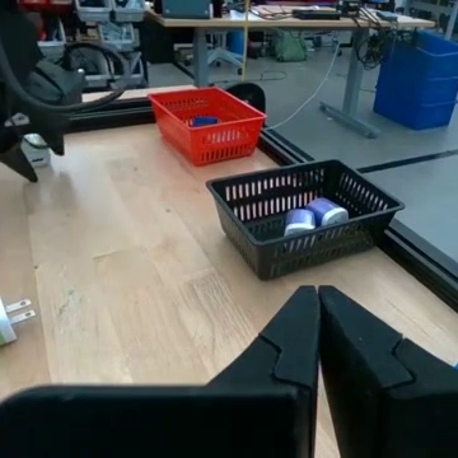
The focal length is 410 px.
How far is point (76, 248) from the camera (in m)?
0.377
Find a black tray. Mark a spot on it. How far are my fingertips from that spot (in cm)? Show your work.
Where the fingertips would meet: at (315, 300), depth: about 10.9 cm
Black tray: at (255, 196), depth: about 41.8 cm
Forward = object depth - fingertip depth = 41.8 - 10.9 = 30.9 cm
Right of the fingertips: about -3.1 cm
Down from the fingertips: about -5.3 cm
Distance = sqrt(forward^2 + right^2 + down^2) = sqrt(30.9^2 + (-3.1)^2 + (-5.3)^2) = 31.5 cm
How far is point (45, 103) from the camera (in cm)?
37.4
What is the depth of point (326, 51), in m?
4.560
